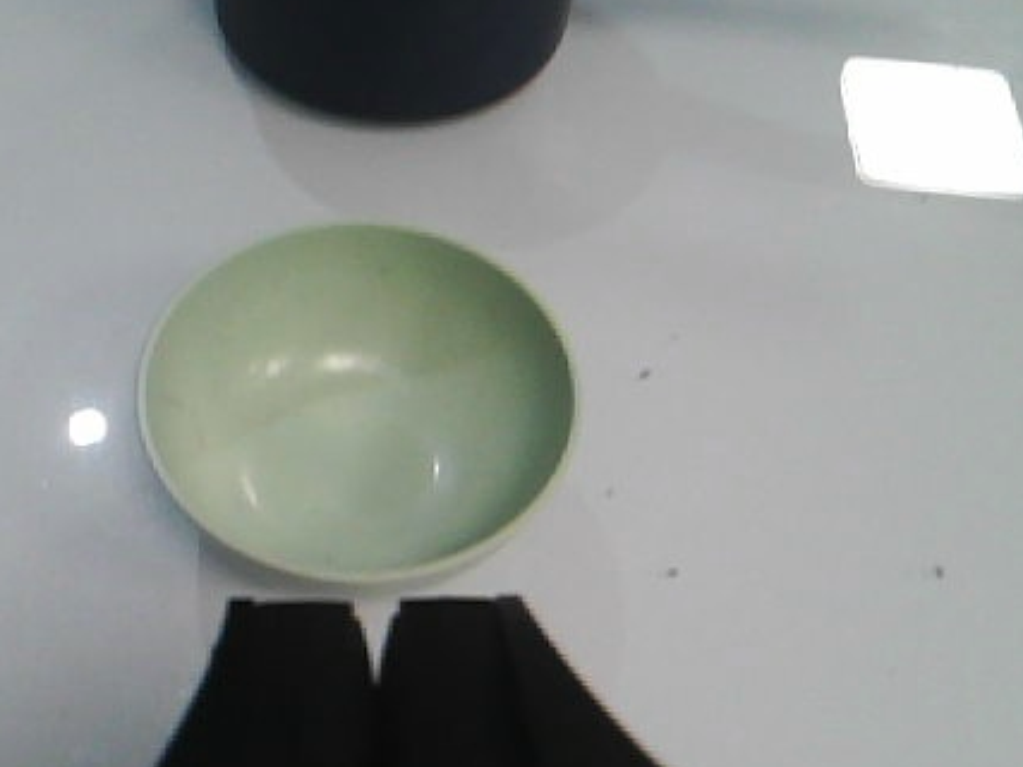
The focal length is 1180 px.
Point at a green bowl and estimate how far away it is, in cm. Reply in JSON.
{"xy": [358, 387], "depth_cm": 42.9}
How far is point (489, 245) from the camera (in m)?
0.47
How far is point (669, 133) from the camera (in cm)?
51.0
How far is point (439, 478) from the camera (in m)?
0.41
